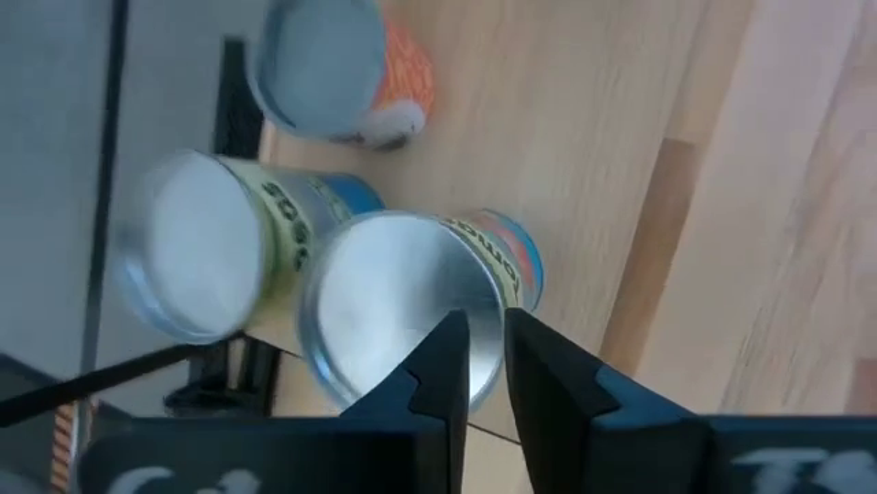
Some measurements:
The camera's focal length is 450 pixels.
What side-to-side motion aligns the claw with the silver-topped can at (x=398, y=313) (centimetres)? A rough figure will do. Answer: Left 2 cm
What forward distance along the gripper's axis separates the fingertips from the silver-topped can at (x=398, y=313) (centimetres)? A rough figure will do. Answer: ~2 cm
